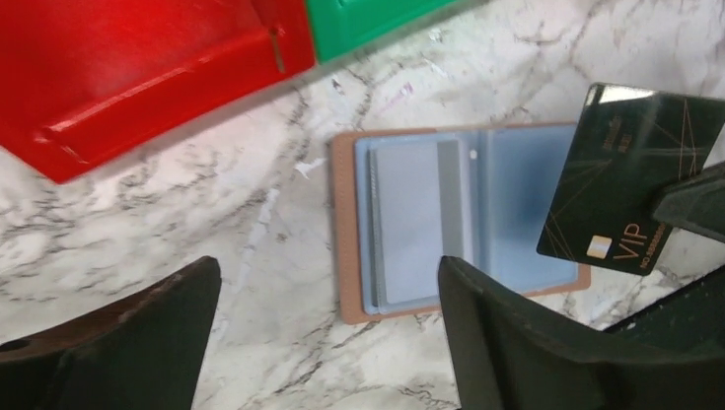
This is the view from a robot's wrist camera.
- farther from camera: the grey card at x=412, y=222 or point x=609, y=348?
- the grey card at x=412, y=222
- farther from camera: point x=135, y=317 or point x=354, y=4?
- point x=354, y=4
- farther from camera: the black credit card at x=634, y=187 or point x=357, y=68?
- point x=357, y=68
